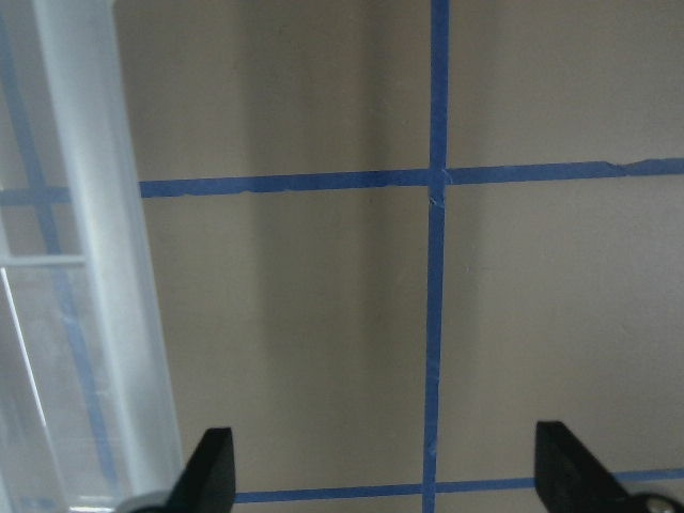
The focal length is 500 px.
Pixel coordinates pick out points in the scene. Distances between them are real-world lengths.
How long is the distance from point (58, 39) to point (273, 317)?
200 mm

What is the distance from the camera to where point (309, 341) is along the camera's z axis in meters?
0.334

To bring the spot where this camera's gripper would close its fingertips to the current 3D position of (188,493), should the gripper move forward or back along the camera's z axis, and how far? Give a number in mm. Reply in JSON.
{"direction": "back", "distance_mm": 49}

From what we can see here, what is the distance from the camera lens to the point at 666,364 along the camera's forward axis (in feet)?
1.147

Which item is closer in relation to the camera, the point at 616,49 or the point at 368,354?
the point at 616,49

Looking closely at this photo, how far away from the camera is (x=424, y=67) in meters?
0.278

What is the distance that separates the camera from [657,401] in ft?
1.179

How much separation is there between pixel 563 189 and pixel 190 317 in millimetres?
249

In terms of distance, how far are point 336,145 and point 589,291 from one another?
192mm

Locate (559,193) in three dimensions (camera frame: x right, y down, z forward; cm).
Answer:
(13.2, -3.8, 30.5)

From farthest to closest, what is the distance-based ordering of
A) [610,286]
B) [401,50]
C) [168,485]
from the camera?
[168,485] > [610,286] > [401,50]

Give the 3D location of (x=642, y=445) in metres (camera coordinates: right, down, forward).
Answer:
(0.225, 0.142, 0.373)

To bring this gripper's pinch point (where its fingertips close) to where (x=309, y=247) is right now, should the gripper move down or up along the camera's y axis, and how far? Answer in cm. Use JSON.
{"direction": "up", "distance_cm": 6.3}

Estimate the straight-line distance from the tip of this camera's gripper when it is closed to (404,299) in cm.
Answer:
17.1

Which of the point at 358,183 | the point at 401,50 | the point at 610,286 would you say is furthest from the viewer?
the point at 610,286

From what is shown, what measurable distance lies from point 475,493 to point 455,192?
23.8 centimetres

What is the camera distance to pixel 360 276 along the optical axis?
0.319m

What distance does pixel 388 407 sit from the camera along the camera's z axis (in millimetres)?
354

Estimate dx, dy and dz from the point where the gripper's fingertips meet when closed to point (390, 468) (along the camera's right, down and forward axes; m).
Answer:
(0.023, 0.101, 0.212)

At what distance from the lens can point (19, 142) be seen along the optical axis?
284 millimetres

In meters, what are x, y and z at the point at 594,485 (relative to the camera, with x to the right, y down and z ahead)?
(0.056, 0.051, 0.111)

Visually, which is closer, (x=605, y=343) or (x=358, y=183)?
(x=358, y=183)

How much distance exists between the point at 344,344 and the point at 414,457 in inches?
4.32

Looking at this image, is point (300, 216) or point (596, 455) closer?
point (300, 216)

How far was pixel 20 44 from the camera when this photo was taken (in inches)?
10.51

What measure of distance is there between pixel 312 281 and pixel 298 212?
47 mm

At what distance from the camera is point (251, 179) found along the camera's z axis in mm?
296
